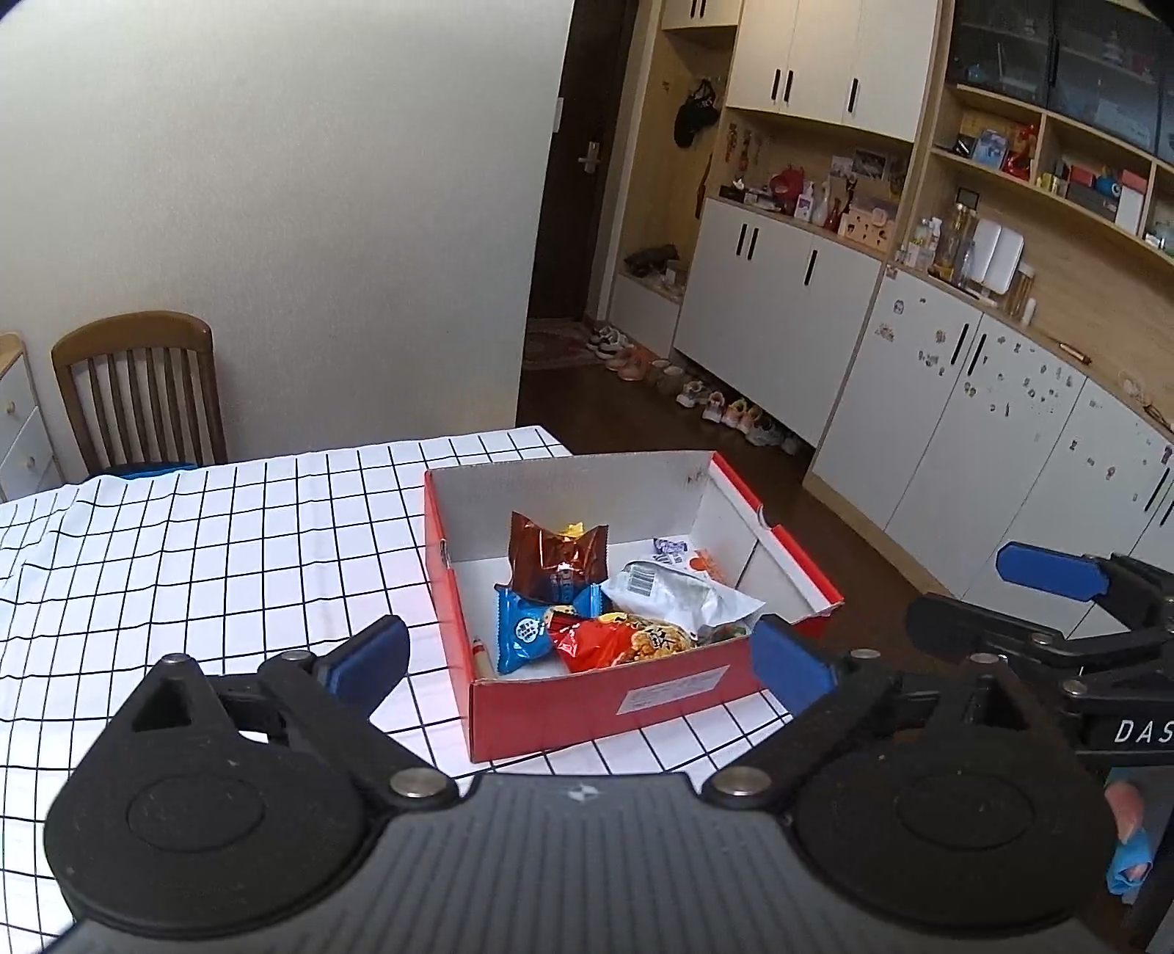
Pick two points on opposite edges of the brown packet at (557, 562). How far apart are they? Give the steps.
Physical span ~ 8.3 cm
Edges: (508, 555), (606, 570)
Span in the image = sqrt((606 - 508)**2 + (570 - 555)**2) = 99 px
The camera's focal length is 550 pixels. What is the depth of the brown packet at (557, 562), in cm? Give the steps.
Distance = focal length * physical span / span in the image = 550 * 8.3 / 99 = 46.1 cm
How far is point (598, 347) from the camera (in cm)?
289.7
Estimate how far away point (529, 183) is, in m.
1.157
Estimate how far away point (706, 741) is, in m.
0.389
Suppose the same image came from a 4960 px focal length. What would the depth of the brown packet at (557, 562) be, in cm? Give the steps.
Distance = focal length * physical span / span in the image = 4960 * 8.3 / 99 = 415.8 cm
